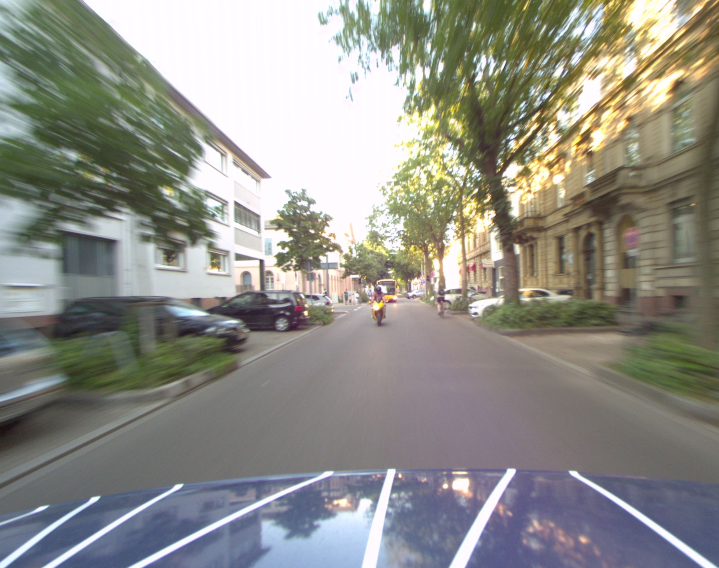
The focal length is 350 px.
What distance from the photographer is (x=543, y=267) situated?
21.9m

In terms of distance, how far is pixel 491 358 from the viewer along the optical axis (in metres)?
7.61

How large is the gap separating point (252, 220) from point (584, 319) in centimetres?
2262

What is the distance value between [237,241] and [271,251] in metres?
16.2

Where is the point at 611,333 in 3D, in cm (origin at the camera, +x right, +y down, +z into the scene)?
(744, 148, 969)

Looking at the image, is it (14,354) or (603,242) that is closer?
(14,354)

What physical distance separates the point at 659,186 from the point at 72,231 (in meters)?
16.5

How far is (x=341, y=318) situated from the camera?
2171cm

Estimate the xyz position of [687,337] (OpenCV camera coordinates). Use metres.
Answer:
(4.57, 0.74, 4.49)

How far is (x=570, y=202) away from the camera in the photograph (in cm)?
1857

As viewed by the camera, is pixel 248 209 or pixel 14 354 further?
pixel 248 209

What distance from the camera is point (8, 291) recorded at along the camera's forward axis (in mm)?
10241

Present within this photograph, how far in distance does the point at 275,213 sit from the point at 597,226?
51.1 feet

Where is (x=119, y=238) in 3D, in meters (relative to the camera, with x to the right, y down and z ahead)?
(-8.73, -1.66, 14.03)

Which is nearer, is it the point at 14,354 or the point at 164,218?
the point at 14,354

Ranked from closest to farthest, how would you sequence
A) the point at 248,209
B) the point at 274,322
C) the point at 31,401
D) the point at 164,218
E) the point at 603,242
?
the point at 31,401 < the point at 164,218 < the point at 274,322 < the point at 603,242 < the point at 248,209

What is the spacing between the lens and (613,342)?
28.3 feet

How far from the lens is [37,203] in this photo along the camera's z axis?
5563mm

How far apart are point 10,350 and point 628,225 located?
18.4m

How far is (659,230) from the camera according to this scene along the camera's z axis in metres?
11.8

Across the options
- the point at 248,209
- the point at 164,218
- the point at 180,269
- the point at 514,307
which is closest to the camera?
the point at 164,218

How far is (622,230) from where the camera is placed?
14.2 metres

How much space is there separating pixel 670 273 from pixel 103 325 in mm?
17009
